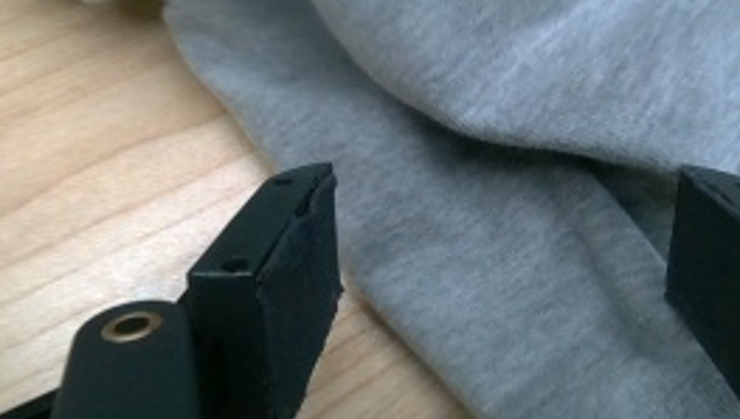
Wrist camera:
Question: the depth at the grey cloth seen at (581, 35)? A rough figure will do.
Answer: 10 cm

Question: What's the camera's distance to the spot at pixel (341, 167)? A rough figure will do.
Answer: 11 cm

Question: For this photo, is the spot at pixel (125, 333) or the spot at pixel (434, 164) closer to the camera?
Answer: the spot at pixel (125, 333)

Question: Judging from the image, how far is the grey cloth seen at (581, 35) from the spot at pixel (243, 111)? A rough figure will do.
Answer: 6 cm

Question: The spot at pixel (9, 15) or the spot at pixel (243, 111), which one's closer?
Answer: the spot at pixel (243, 111)

